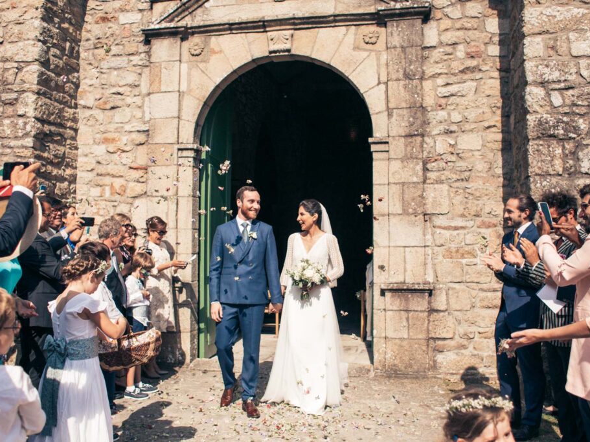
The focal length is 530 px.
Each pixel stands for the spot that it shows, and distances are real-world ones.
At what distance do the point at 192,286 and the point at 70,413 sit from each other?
11.2 feet

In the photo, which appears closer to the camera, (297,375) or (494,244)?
(297,375)

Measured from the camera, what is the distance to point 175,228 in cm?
648

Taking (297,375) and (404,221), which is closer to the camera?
(297,375)

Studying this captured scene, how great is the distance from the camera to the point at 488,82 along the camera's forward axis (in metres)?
6.05

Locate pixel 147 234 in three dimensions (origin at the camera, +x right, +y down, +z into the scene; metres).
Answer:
(-1.83, 0.17, 6.53)

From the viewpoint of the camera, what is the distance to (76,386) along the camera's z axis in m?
3.12

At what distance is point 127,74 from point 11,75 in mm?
1342

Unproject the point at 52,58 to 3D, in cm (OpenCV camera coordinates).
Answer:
(-299, -200, 650)

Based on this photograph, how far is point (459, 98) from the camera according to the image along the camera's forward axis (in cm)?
607

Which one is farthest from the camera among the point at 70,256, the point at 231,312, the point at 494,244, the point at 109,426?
the point at 494,244

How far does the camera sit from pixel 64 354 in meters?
3.13

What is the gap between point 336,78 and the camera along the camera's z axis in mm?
13029

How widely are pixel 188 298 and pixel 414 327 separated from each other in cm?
271

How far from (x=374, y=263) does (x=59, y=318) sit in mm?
3735

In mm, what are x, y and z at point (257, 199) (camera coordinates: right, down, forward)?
(-355, -202, 4989)

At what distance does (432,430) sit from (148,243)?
11.8 ft

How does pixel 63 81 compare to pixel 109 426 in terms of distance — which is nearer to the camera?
pixel 109 426

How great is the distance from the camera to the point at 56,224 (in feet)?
15.4

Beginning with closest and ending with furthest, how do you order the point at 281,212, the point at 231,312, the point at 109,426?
the point at 109,426, the point at 231,312, the point at 281,212

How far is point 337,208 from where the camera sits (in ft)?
47.0

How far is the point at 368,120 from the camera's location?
1424cm

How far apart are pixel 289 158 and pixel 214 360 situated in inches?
282
